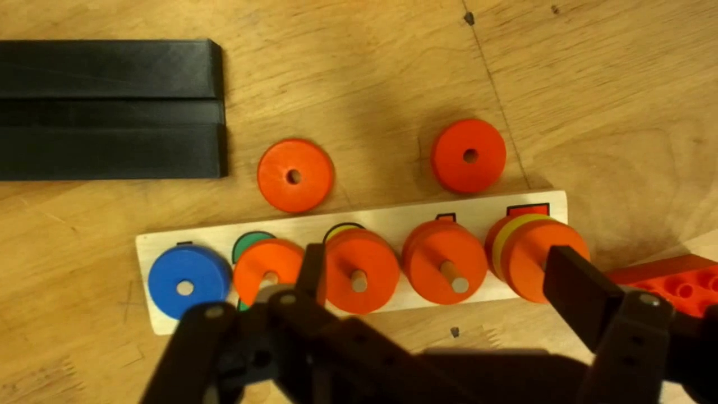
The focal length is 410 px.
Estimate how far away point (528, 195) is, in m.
0.206
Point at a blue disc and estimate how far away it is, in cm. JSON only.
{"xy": [185, 269], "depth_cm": 19.5}
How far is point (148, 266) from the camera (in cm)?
20.5
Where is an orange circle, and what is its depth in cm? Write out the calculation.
Location: (435, 247)
Endpoints: (409, 235), (477, 289)
Size in pixels = √((477 − 409)² + (289 − 235)²) = 87 px
True size ≈ 4.0 cm
Distance = focal length × true size ÷ size in pixels = 410 × 4.0 ÷ 87 = 18.9 cm
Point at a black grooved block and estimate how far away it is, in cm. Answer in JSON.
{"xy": [112, 72], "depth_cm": 18.7}
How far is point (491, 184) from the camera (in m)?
0.214
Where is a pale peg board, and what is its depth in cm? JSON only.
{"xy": [387, 219], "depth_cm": 20.5}
